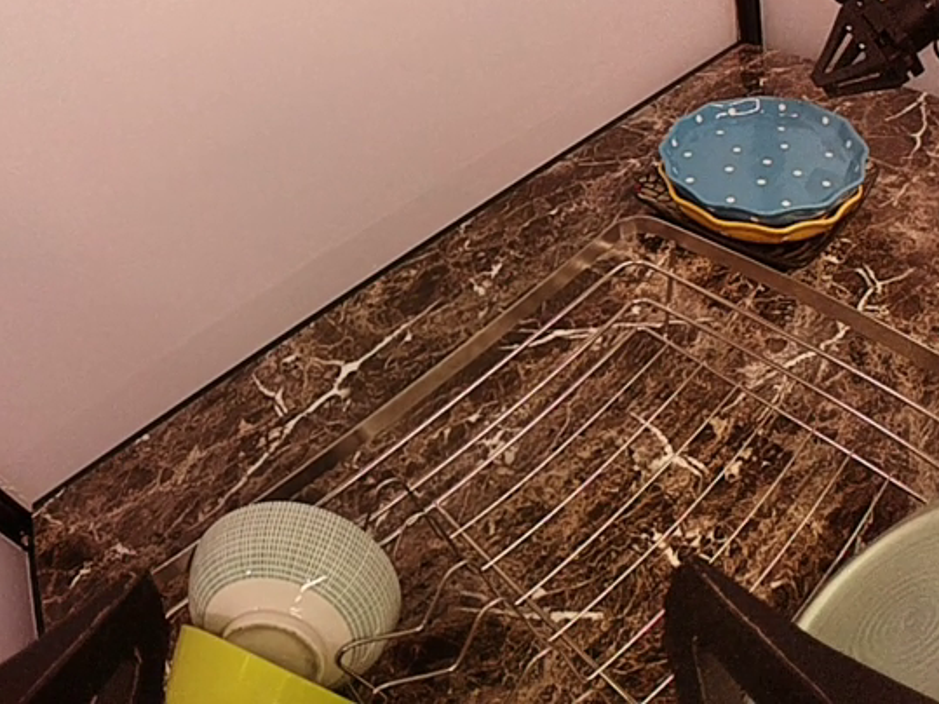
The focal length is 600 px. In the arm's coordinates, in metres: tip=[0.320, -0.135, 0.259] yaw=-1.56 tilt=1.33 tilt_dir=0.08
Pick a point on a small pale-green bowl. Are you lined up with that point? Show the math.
Small pale-green bowl: pixel (295, 570)
Spot straight below the gripper: below the picture
Gap right in the picture ~ -0.093 m
Gap up in the picture ~ 0.075 m
Picture right, in the arm's axes = (cos(yaw), sin(yaw)) = (cos(-1.56), sin(-1.56)) = (0.011, -1.000)
Picture up, in the arm's axes = (-sin(yaw), cos(yaw)) = (1.000, 0.011)
Move = gap right * picture right + gap up * picture up = -0.093 * (0.011, -1.000) + 0.075 * (1.000, 0.011) = (0.074, 0.094) m
Goal = tip + move = (0.320, -0.135) + (0.074, 0.094) = (0.394, -0.041) m
Distance to move = sqrt(0.074**2 + 0.094**2) = 0.120 m
Lined up (within 0.02 m)? 0.120 >= 0.02, so no
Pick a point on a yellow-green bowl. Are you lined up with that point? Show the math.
Yellow-green bowl: pixel (230, 673)
Spot straight below the gripper: below the picture
Gap right in the picture ~ -0.112 m
Gap up in the picture ~ 0.022 m
Picture right, in the arm's axes = (cos(yaw), sin(yaw)) = (cos(-1.56), sin(-1.56)) = (0.011, -1.000)
Picture up, in the arm's axes = (-sin(yaw), cos(yaw)) = (1.000, 0.011)
Move = gap right * picture right + gap up * picture up = -0.112 * (0.011, -1.000) + 0.022 * (1.000, 0.011) = (0.021, 0.112) m
Goal = tip + move = (0.320, -0.135) + (0.021, 0.112) = (0.341, -0.023) m
Distance to move = sqrt(0.021**2 + 0.112**2) = 0.114 m
Lined up (within 0.02 m)? 0.114 >= 0.02, so no
